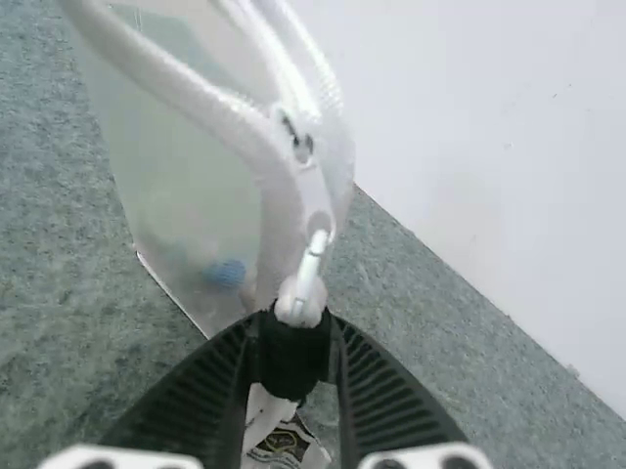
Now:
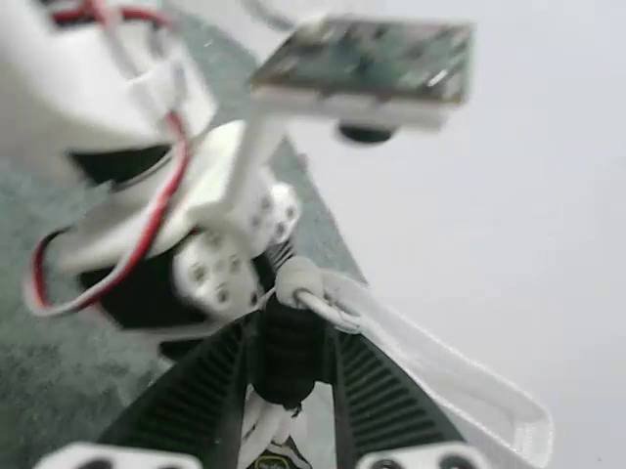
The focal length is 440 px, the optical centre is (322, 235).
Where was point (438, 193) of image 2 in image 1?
[478, 73]
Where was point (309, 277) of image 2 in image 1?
moved
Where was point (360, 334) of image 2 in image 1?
on the gripper
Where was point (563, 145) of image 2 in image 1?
out of view
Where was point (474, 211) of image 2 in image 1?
[539, 77]
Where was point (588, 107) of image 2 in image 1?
out of view
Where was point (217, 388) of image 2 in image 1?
on the gripper
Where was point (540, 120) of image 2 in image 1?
out of view
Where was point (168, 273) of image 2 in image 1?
moved
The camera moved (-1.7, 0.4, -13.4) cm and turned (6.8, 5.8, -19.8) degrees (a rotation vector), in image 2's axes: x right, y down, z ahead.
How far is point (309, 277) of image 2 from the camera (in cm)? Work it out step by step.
Same point in image 1: it moved, so can't triangulate
Estimated depth ≈ 12.2 cm
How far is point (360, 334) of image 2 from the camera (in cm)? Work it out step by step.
Same point in image 1: it moves with the camera, so can't triangulate
Estimated depth ≈ 11.5 cm
